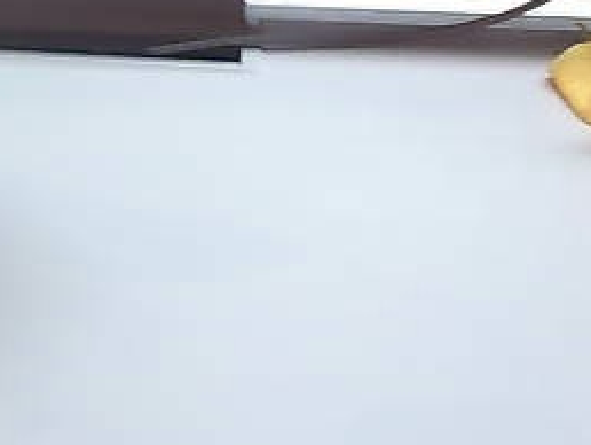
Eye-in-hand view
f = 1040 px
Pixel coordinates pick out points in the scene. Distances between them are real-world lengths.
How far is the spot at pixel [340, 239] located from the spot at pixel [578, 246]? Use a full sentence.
A string stretched from the spot at pixel [340, 239] to the spot at pixel [578, 246] would measure 11.5cm.
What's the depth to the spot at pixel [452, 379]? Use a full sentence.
The depth of the spot at pixel [452, 379] is 41.2cm.
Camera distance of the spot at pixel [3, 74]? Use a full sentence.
The estimated depth of the spot at pixel [3, 74] from the camera is 67.3cm.
